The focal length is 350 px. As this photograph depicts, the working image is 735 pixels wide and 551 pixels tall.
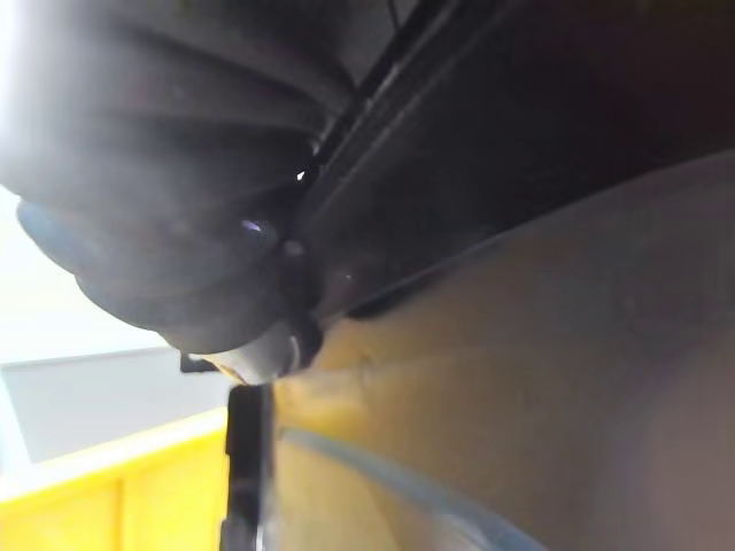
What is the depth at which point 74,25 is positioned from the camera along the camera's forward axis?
0.057 metres

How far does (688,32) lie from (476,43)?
0.047 meters

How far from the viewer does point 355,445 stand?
0.112 metres

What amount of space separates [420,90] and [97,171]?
0.219ft

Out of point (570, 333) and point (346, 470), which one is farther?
point (346, 470)

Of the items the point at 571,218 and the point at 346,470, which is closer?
the point at 571,218

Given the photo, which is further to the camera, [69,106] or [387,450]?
[387,450]

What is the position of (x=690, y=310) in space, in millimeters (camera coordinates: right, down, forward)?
(49, 3, 51)

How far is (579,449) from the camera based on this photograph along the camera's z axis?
62 millimetres

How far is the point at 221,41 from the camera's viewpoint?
0.064 meters

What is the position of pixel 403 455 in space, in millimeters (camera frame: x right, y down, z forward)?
(13, 46, 98)

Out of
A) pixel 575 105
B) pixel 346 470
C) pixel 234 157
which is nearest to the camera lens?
pixel 575 105

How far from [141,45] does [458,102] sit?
5.8 centimetres

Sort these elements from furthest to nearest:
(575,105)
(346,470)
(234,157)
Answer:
(346,470) → (234,157) → (575,105)

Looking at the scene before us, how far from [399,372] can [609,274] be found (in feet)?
0.192

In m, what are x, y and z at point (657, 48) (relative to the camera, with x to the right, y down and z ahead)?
(0.059, -0.048, 0.067)

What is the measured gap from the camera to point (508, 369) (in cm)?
7.4

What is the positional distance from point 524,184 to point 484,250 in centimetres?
1.7

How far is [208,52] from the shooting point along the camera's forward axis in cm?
6.4

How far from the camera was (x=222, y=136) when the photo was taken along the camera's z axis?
7.5cm

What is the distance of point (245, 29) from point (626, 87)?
0.082 m

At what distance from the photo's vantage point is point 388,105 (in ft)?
0.240

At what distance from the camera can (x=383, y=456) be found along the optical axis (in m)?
0.103
